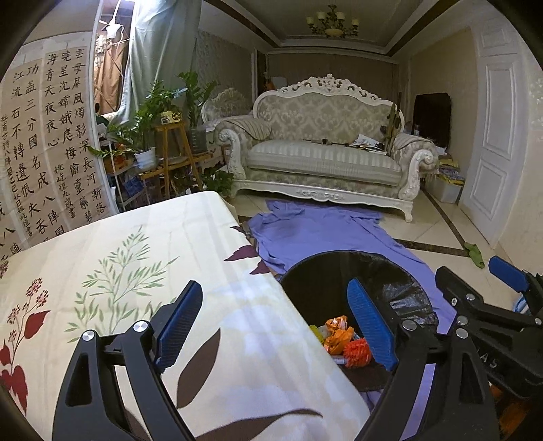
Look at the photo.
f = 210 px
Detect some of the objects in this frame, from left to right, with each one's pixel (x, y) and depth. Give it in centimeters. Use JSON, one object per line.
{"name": "green potted plant", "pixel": [133, 134], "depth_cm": 104.8}
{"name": "green potted plant", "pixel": [159, 102], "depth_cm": 107.8}
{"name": "wooden plant stand", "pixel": [192, 160], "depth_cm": 130.6}
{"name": "green potted plant", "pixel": [195, 96], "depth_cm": 117.7}
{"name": "green potted plant", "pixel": [219, 181], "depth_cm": 158.2}
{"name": "white ornate sofa", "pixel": [269, 152], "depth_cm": 157.6}
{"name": "purple cloth", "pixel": [293, 232], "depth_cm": 139.5}
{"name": "black trash bin", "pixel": [316, 285], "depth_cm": 38.0}
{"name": "orange crumpled wrapper", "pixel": [334, 344], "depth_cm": 31.6}
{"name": "red mesh ball", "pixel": [356, 353], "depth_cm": 28.1}

